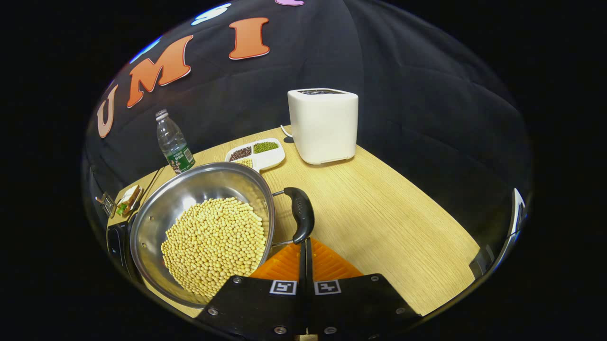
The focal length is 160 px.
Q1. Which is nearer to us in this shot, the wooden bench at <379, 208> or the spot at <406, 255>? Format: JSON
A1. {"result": "spot at <406, 255>"}

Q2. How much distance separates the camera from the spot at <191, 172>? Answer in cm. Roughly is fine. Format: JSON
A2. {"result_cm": 21}

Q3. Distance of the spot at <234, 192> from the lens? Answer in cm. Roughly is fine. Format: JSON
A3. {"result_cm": 23}

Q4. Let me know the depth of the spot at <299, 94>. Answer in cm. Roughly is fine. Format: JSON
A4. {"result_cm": 23}

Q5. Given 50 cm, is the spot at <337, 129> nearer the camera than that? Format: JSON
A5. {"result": true}

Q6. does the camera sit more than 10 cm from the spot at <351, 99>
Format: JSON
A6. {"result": true}

